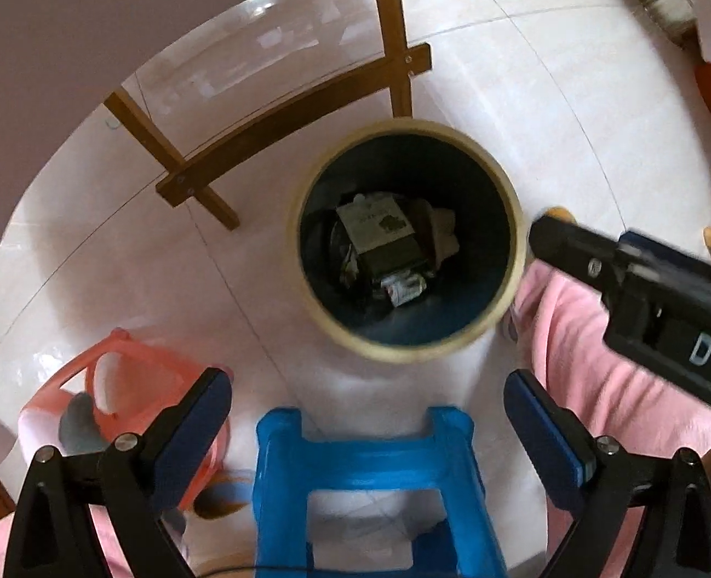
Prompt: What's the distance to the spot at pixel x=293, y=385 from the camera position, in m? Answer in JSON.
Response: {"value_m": 0.589}

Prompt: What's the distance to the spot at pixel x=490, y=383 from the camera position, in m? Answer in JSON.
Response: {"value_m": 0.609}

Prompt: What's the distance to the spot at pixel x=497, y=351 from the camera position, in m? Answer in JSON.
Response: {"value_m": 0.603}

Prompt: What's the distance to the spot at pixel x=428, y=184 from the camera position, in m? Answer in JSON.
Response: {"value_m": 0.401}

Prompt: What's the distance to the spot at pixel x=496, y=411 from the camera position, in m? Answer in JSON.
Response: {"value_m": 0.618}

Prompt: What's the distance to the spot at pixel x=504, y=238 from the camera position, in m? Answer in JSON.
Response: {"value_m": 0.318}

